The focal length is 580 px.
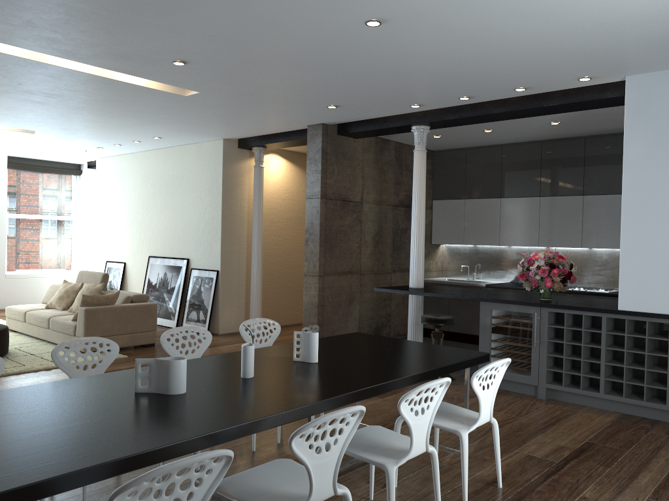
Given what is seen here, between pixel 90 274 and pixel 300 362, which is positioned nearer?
pixel 300 362

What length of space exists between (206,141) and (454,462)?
6.66 metres

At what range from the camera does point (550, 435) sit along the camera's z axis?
455cm

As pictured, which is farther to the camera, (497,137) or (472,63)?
(497,137)

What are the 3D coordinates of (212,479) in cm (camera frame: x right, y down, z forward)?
(-40, 75, 190)

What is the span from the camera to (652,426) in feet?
15.9

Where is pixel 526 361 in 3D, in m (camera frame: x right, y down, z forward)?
(1.90, 1.09, 5.72)

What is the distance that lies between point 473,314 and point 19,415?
699 cm

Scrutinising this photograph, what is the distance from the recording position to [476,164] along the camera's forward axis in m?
8.96

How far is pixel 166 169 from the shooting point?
9823 mm

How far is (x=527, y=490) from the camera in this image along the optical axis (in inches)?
138

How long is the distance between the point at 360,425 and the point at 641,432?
2258 mm

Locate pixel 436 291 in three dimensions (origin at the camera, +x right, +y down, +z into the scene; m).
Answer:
(1.16, 0.47, 6.62)

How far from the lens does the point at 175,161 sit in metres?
9.65

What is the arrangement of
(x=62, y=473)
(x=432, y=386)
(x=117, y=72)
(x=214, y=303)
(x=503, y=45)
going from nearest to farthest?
1. (x=62, y=473)
2. (x=432, y=386)
3. (x=503, y=45)
4. (x=117, y=72)
5. (x=214, y=303)

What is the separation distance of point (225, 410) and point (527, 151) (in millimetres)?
7072

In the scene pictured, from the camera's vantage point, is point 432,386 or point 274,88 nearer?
point 432,386

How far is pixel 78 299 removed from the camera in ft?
26.3

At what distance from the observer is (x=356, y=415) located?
2.44 meters

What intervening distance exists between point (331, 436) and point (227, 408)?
2.02 metres

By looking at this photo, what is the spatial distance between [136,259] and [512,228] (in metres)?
6.51

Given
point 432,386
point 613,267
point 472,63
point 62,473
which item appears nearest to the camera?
point 62,473

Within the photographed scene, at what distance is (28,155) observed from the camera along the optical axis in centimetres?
1143
